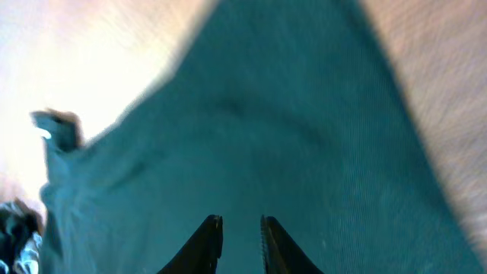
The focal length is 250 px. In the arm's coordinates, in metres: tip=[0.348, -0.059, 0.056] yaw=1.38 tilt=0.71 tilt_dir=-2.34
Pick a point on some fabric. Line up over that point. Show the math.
Fabric: at (289, 137)
Where the gripper would land: (307, 188)
Gap right in the image ≈ -0.012 m
Gap up in the image ≈ 0.030 m
Image right, in the arm's axes = (cos(yaw), sin(yaw)) = (cos(1.38), sin(1.38)) = (0.190, 0.982)
Image up, in the arm's axes = (-sin(yaw), cos(yaw)) = (-0.982, 0.190)
Move = gap right × image right + gap up × image up = -0.012 × (0.190, 0.982) + 0.030 × (-0.982, 0.190) = (-0.032, -0.006) m
Target = tip + move = (0.348, -0.059) + (-0.032, -0.006) = (0.316, -0.065) m
Length of the move = √((-0.032)² + (-0.006)²) = 0.033 m
Lined up to begin with (within 0.02 m)? 0.033 ≥ 0.02, so no
